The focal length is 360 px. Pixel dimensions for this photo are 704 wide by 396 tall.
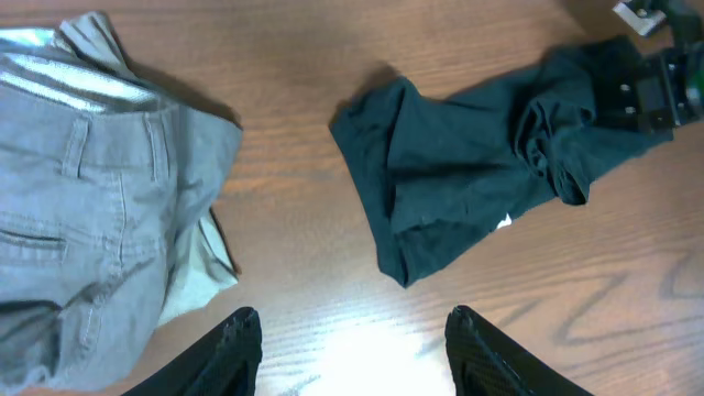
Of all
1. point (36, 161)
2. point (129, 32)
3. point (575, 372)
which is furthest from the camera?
point (575, 372)

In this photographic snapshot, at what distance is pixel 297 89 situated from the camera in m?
0.369

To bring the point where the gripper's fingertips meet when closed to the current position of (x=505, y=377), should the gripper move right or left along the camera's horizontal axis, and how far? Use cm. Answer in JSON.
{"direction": "right", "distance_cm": 2.8}

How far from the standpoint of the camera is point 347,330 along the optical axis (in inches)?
14.04

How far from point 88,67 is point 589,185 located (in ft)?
1.618

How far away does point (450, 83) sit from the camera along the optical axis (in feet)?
1.273

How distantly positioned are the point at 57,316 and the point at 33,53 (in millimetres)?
212

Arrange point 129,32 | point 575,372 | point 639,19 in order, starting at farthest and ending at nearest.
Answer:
point 575,372 → point 129,32 → point 639,19

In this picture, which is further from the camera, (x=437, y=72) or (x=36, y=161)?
(x=437, y=72)

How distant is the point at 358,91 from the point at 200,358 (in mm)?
343

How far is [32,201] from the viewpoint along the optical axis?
0.261 m

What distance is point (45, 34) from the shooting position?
303 mm

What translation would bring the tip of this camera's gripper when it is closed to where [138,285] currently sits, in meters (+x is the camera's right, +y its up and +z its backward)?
(-0.160, -0.031, -0.168)

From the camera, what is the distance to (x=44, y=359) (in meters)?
0.249

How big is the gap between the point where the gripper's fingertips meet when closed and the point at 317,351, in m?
0.285

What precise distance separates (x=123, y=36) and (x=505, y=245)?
17.59 inches

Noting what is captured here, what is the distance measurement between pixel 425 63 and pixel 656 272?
351 mm

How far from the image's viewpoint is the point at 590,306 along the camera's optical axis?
388mm

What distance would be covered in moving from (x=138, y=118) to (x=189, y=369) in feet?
0.790

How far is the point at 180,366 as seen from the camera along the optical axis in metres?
0.062

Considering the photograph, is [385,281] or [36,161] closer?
[36,161]

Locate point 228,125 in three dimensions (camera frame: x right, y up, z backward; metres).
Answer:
(-0.115, 0.066, -0.325)

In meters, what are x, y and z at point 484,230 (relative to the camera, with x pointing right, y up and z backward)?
(0.134, -0.033, -0.369)

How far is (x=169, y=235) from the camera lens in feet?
0.930

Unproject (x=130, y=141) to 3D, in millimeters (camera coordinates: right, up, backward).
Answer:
(-160, 41, -253)

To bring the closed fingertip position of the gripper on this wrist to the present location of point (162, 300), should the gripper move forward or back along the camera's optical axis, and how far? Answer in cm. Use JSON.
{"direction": "forward", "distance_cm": 18.7}
